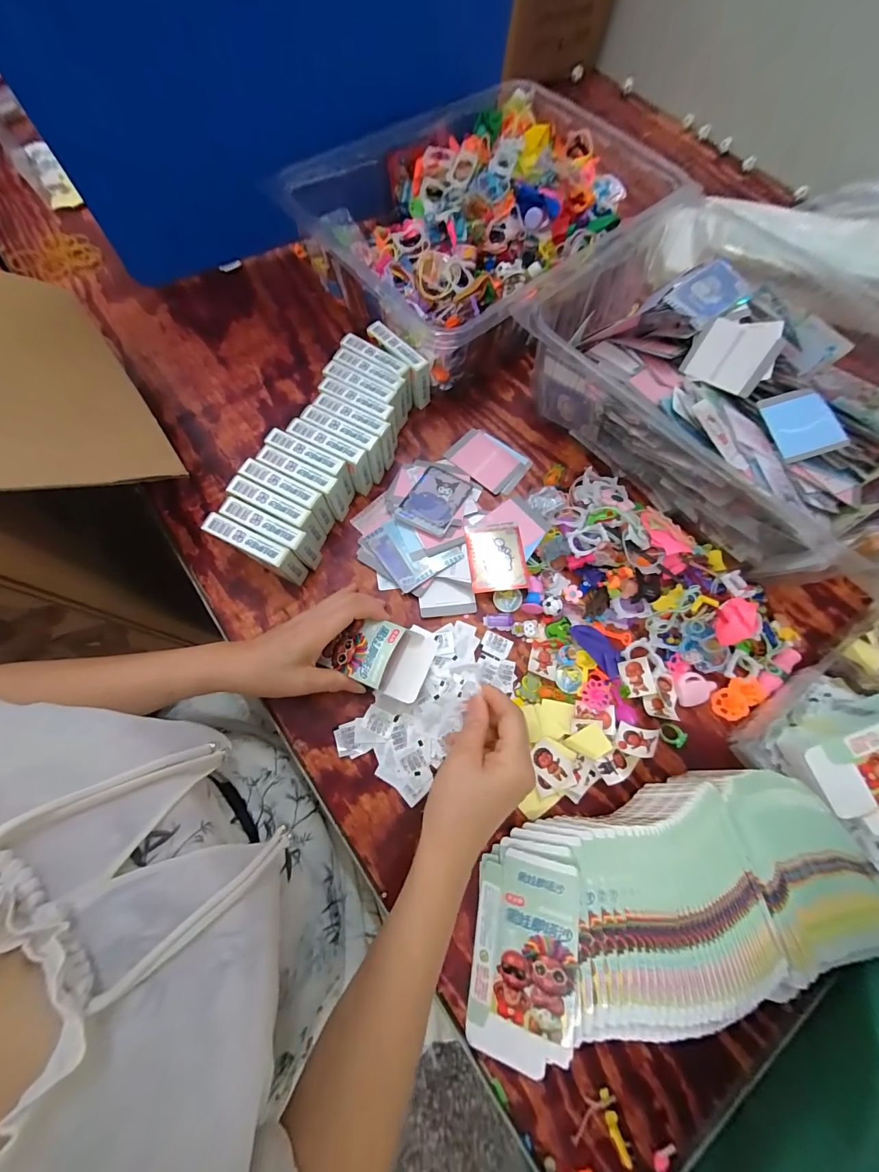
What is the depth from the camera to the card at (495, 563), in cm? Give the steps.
Edges: (493, 525), (501, 591)
Real size across the line of sight ~ 7.6 cm
Apparent size = sqrt((501 - 493)**2 + (591 - 525)**2) = 66 px
Focal length ~ 390 px
Distance = focal length * real size / apparent size = 390 * 7.6 / 66 = 44.9 cm
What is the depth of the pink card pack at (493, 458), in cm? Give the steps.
Edges: (458, 440), (518, 483)
Real size across the line of sight ~ 9.7 cm
Apparent size = sqrt((518 - 458)**2 + (483 - 440)**2) = 74 px
Distance = focal length * real size / apparent size = 390 * 9.7 / 74 = 51.1 cm
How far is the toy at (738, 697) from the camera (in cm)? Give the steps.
Edges: (717, 716), (759, 681)
Real size across the line of sight ~ 5.8 cm
Apparent size = sqrt((759 - 717)**2 + (716 - 681)**2) = 55 px
Distance = focal length * real size / apparent size = 390 * 5.8 / 55 = 41.1 cm
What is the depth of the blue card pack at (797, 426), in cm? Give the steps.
Edges: (769, 434), (835, 414)
Real size across the line of sight ~ 8.2 cm
Apparent size = sqrt((835 - 769)**2 + (434 - 414)**2) = 69 px
Distance = focal length * real size / apparent size = 390 * 8.2 / 69 = 46.3 cm
